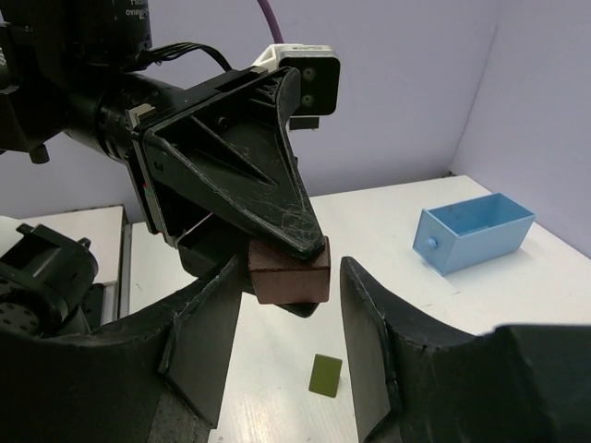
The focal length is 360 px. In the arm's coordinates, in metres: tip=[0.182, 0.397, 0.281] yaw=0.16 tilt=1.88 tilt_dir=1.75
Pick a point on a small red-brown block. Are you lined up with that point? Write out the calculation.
Small red-brown block: at (283, 281)
Spot straight below the gripper: (289, 265)
Error right in the picture ≈ -0.002 m
Error up in the picture ≈ -0.012 m
Picture right, in the arm's axes = (cos(yaw), sin(yaw)) = (cos(0.16), sin(0.16)) = (0.987, 0.159)
Picture up, in the arm's axes = (-sin(yaw), cos(yaw)) = (-0.159, 0.987)
Move = error right × picture right + error up × picture up = -0.002 × (0.987, 0.159) + (-0.012) × (-0.159, 0.987) = (0.000, -0.012) m
Target = tip + move = (0.182, 0.397) + (0.000, -0.012) = (0.182, 0.385) m
Distance to move = √(0.000² + (-0.012)²) = 0.012 m
Lined up (within 0.02 m)? 0.012 < 0.02, so yes
